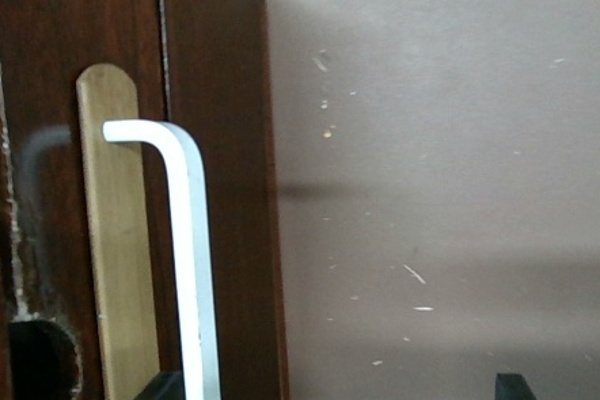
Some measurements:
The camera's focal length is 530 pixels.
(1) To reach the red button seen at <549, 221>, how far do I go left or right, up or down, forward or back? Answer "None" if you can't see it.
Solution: None
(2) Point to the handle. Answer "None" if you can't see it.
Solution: <196, 296>
